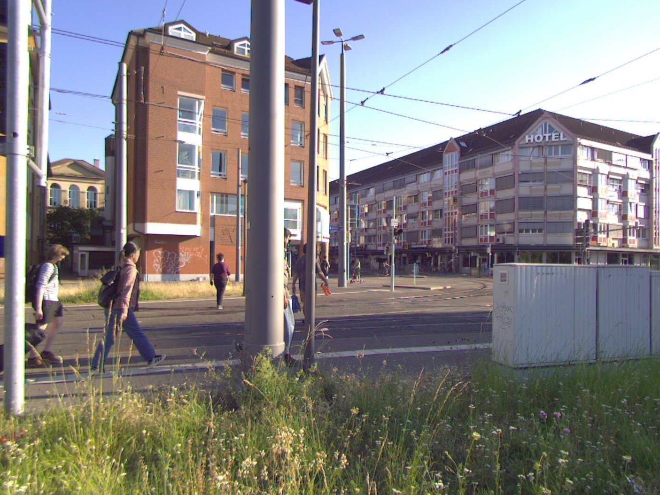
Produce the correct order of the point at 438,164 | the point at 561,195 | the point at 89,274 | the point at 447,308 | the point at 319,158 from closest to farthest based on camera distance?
1. the point at 89,274
2. the point at 447,308
3. the point at 319,158
4. the point at 561,195
5. the point at 438,164

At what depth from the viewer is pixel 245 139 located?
4.43m

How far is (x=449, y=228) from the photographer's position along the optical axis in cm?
6917

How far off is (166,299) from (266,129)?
38.8ft

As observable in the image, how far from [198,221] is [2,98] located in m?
31.2

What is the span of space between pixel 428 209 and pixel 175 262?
53.0m

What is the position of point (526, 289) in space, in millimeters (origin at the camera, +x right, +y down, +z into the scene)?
(2125, 440, 5033)

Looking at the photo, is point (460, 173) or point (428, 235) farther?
point (428, 235)

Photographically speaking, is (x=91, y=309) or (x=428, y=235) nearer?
(x=91, y=309)

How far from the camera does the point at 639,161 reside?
217 ft

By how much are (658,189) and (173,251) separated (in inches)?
2663

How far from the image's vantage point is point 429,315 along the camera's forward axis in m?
11.7

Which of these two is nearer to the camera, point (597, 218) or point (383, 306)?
point (383, 306)

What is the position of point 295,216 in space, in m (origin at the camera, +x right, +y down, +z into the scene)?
(-2.89, -2.52, 38.71)

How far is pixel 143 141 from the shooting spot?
3254 cm

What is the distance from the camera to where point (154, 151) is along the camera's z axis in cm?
3257

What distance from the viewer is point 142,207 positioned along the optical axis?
108 feet

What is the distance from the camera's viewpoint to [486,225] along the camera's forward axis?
62.8 meters

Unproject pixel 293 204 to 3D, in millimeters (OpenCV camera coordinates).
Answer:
(-3095, -3465, 38624)

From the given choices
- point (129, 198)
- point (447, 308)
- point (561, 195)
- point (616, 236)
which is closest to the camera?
point (447, 308)

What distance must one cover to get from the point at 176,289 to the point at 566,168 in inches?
2088

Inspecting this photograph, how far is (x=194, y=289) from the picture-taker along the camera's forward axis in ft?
67.3

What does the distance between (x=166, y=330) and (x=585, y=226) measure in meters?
61.3
